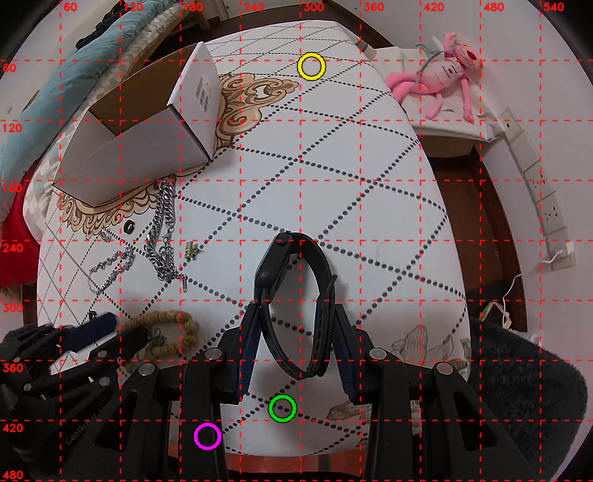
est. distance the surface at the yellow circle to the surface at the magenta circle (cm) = 30.5
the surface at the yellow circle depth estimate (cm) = 19.7
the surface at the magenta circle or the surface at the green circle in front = surface at the magenta circle
